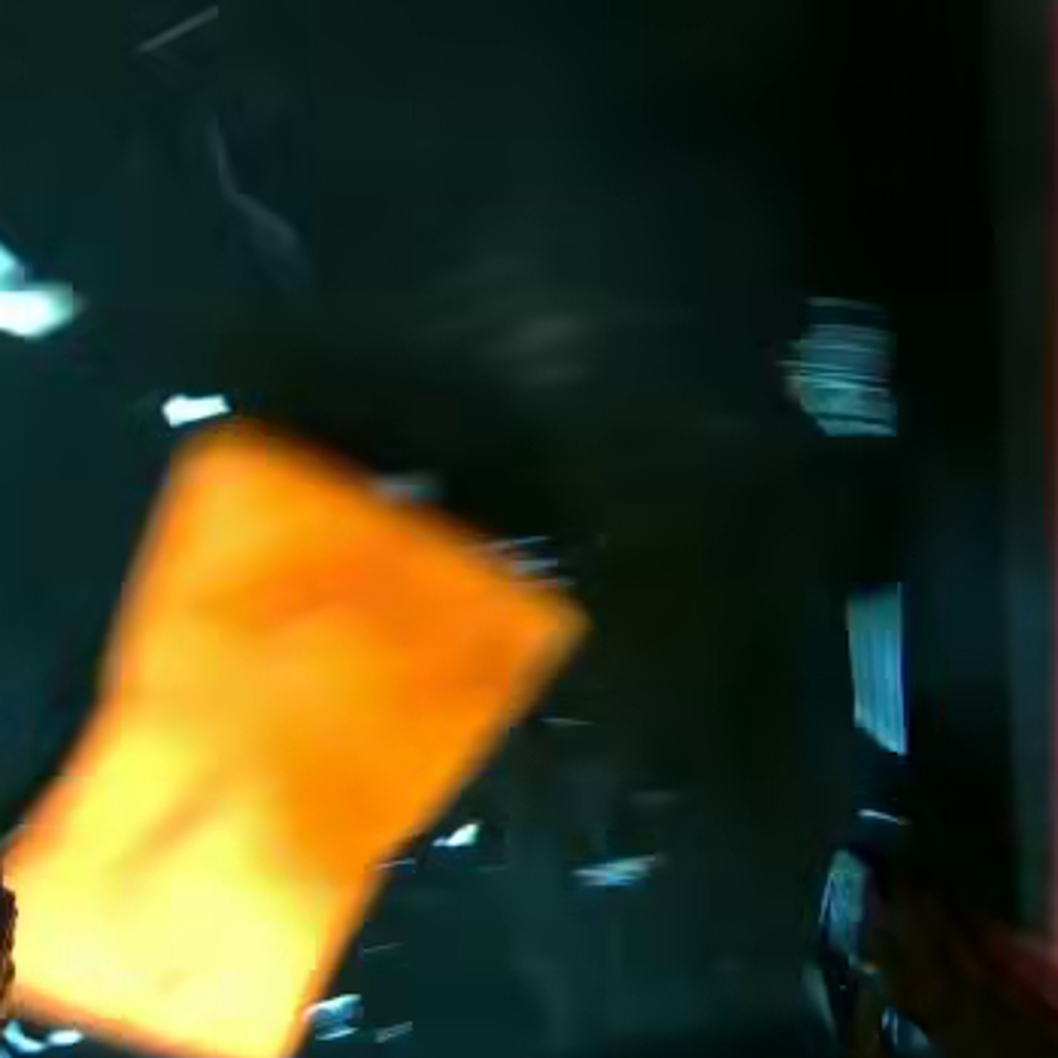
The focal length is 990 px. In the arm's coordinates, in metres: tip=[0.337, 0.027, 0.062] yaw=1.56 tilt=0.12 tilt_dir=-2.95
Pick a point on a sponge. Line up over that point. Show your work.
Sponge: pixel (277, 744)
Going straight down, the gripper lands at: (418, 642)
Gap right in the image ≈ -0.022 m
Gap up in the image ≈ -0.016 m
Image right, in the arm's axes = (cos(yaw), sin(yaw)) = (cos(1.56), sin(1.56)) = (0.011, 1.000)
Image up, in the arm's axes = (-sin(yaw), cos(yaw)) = (-1.000, 0.011)
Move = gap right · image right + gap up · image up = -0.022 · (0.011, 1.000) + (-0.016) · (-1.000, 0.011) = (0.016, -0.022) m
New position = tip + move = (0.337, 0.027) + (0.016, -0.022) = (0.353, 0.005) m
Distance to move = √(0.016² + (-0.022)²) = 0.027 m
Already lined up (within 0.02 m)? 0.027 ≥ 0.02, so no
